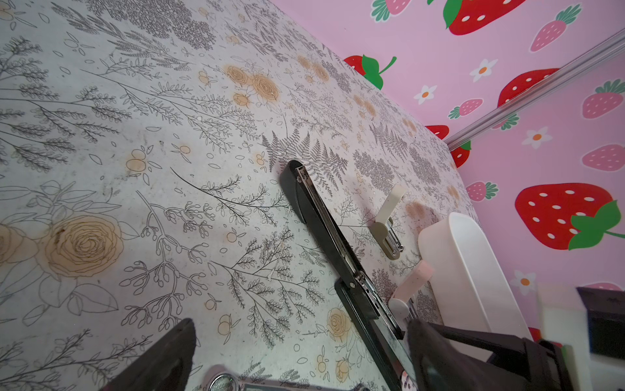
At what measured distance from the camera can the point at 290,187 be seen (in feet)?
0.836

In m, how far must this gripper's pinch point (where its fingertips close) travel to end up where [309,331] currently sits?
0.134

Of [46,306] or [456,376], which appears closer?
[456,376]

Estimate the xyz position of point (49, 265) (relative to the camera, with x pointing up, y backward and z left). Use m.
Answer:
(-0.033, -0.131, 0.153)

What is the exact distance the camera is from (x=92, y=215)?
0.151 meters

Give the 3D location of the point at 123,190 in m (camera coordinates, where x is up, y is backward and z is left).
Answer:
(0.010, -0.167, 0.137)

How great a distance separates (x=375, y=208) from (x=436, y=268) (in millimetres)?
137

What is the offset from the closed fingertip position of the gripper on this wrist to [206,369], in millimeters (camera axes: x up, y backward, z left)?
(-58, -61, 68)

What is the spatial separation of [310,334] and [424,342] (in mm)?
152

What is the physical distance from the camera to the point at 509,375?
175 mm

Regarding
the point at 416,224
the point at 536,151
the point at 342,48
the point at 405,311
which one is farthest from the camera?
the point at 536,151

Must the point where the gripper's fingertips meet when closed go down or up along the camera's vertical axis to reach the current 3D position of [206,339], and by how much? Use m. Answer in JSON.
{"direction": "down", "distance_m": 0.042}

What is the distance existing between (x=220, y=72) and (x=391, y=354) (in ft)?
1.189

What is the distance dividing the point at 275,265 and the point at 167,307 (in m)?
0.093

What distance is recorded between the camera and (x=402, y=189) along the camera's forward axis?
0.936 ft

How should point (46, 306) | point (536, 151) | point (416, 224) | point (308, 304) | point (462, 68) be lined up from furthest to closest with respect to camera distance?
1. point (536, 151)
2. point (462, 68)
3. point (416, 224)
4. point (308, 304)
5. point (46, 306)

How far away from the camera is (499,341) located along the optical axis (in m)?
0.201

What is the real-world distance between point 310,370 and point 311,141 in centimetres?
26.3

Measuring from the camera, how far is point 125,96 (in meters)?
0.194

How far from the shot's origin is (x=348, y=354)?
0.227 meters

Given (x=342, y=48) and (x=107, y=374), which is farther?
(x=342, y=48)

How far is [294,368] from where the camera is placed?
0.191m

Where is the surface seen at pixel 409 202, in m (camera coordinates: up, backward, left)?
(0.004, -0.446, -0.217)

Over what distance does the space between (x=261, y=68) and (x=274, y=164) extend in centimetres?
15.6

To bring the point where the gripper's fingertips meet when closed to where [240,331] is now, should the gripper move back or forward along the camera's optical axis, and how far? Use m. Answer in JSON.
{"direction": "forward", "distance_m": 0.083}

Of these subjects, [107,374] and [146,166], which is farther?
[146,166]

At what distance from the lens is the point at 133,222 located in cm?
16.3
